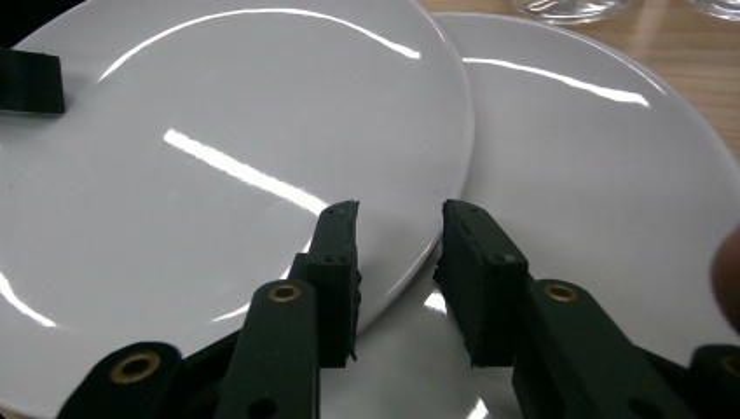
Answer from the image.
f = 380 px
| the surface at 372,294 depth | 94 millimeters |
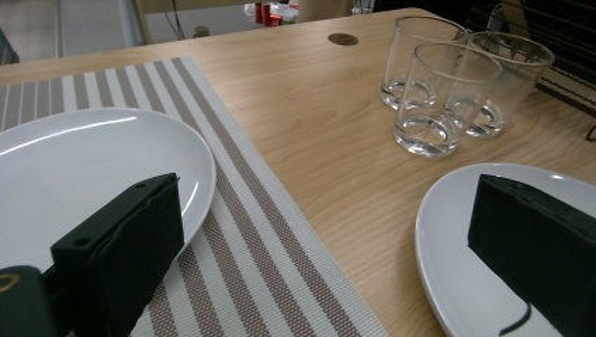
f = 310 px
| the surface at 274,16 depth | 2257 millimeters |
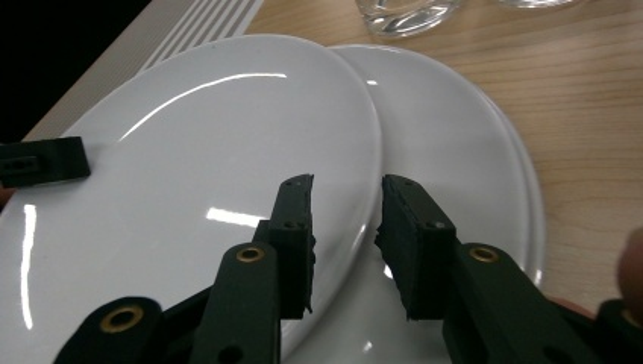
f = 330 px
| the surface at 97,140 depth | 215 millimeters |
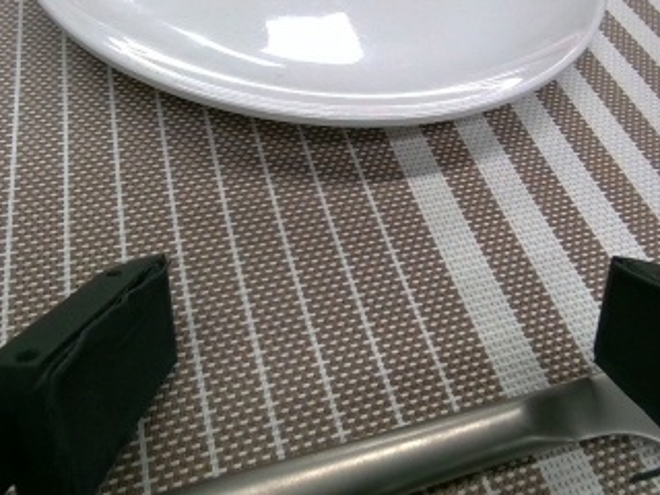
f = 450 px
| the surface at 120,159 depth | 123 millimeters |
